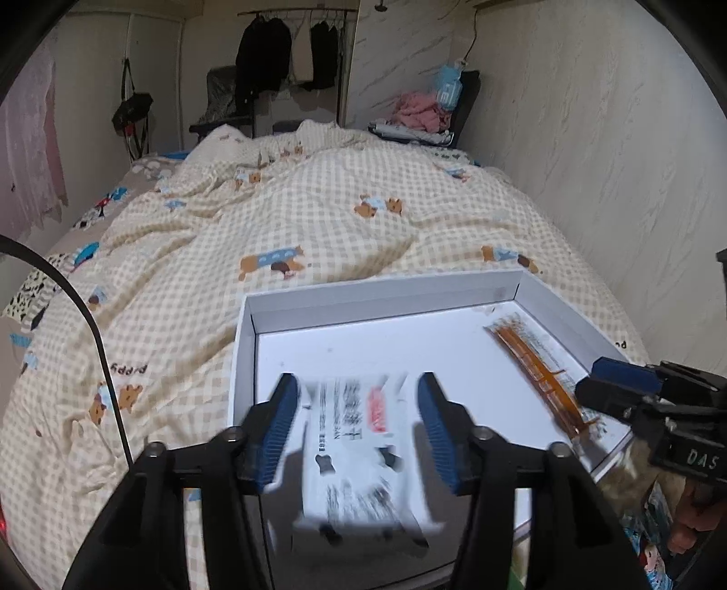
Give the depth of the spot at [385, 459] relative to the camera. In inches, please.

4.8 in, roughly.

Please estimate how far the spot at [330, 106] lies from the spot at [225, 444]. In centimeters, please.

Just about 255.5 cm.

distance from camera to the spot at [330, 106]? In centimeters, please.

Somewhere near 190.5 cm.

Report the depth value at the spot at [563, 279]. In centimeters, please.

Roughly 28.0 cm.

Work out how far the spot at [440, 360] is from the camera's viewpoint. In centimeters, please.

Estimated at 19.4 cm.

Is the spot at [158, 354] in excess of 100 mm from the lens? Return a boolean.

true

